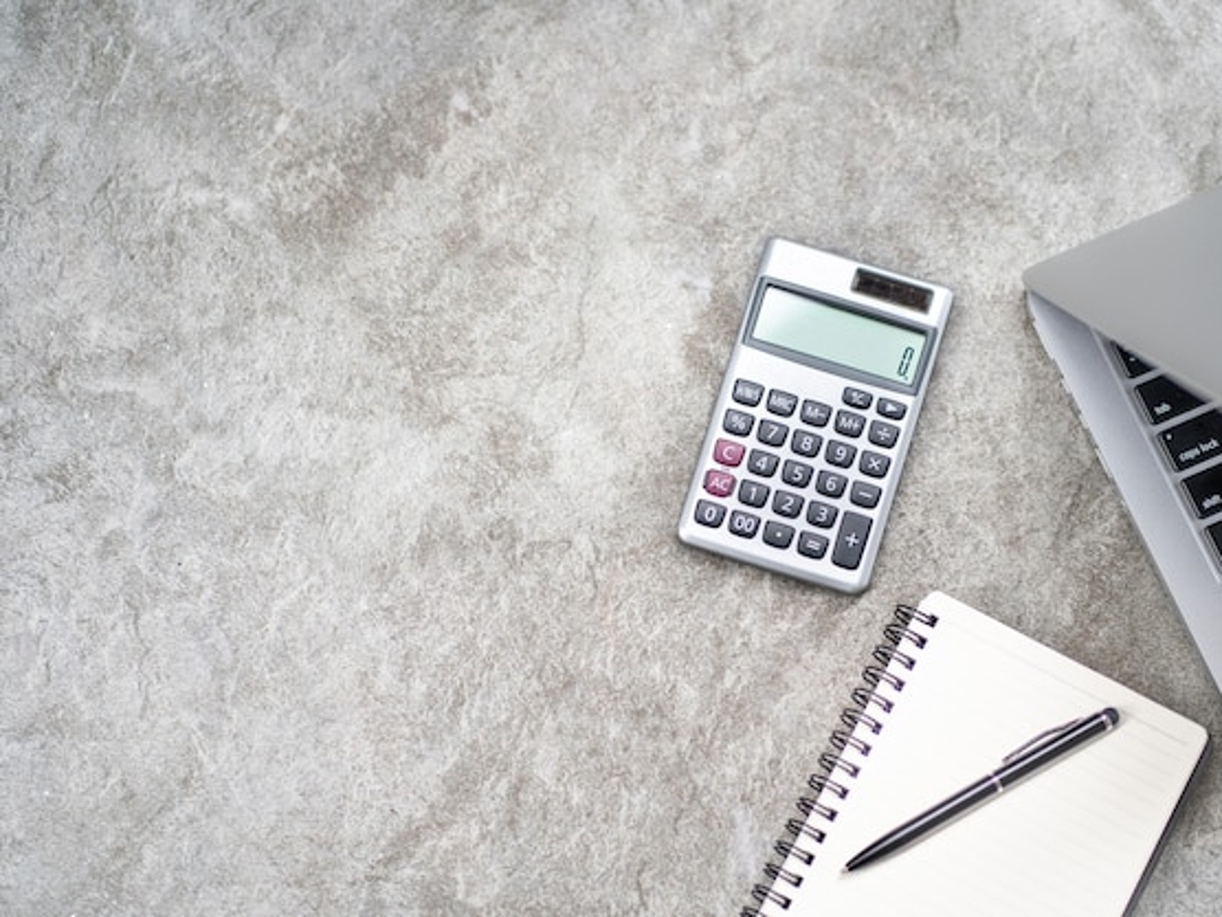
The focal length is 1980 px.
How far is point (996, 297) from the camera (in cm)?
77.6
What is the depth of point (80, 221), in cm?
77.2
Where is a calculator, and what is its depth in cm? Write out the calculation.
Position in the image: (816, 416)
Edges: (768, 566), (860, 267)
Span in pixels = sqrt((860 - 768)**2 + (566 - 267)**2) = 313 px
Real span ~ 12.0 cm
Distance from the camera = focal length * real span / span in pixels = 1980 * 12.0 / 313 = 75.9 cm
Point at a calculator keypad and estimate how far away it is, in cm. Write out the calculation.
Position in the image: (801, 469)
Edges: (700, 495), (897, 443)
Span in pixels = sqrt((897 - 700)**2 + (495 - 443)**2) = 204 px
Real span ~ 7.8 cm
Distance from the camera = focal length * real span / span in pixels = 1980 * 7.8 / 204 = 75.7 cm
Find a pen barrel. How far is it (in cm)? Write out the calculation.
Position in the image: (928, 821)
Edges: (849, 867), (996, 781)
Span in pixels = sqrt((996 - 849)**2 + (867 - 781)**2) = 170 px
Real span ~ 6.4 cm
Distance from the camera = focal length * real span / span in pixels = 1980 * 6.4 / 170 = 74.5 cm
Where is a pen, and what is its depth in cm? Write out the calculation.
Position in the image: (992, 781)
Edges: (842, 869), (1117, 711)
Span in pixels = sqrt((1117 - 842)**2 + (869 - 711)**2) = 317 px
Real span ~ 11.9 cm
Distance from the camera = focal length * real span / span in pixels = 1980 * 11.9 / 317 = 74.3 cm
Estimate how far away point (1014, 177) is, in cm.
77.9
